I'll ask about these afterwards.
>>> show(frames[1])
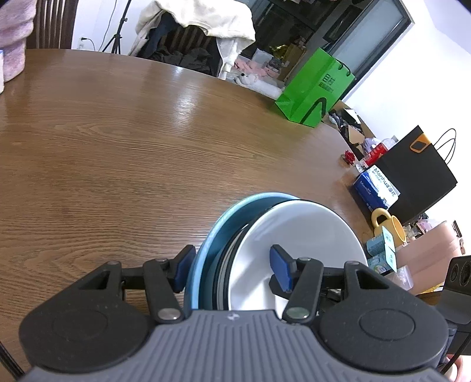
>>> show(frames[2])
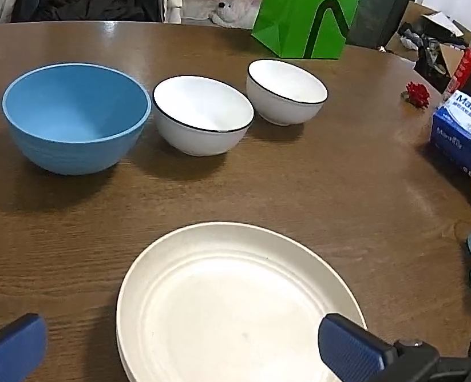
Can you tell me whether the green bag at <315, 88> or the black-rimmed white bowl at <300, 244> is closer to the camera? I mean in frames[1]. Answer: That's the black-rimmed white bowl.
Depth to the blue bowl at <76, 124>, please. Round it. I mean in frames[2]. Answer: Roughly 46 cm from the viewpoint.
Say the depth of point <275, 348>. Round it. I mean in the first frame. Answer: It's roughly 5 cm from the lens.
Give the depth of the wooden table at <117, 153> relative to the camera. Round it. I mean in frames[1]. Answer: Roughly 31 cm.
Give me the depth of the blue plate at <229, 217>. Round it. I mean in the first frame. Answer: Depth: 12 cm.
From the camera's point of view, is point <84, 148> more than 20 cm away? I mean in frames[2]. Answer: Yes
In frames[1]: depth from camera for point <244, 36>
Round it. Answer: Roughly 108 cm from the viewpoint.
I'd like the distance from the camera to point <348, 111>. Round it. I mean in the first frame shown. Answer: Point <348, 111> sits about 254 cm away.
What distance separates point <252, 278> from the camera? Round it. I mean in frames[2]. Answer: Maybe 37 cm.
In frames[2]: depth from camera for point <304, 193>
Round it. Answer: The camera is 50 cm from point <304, 193>.
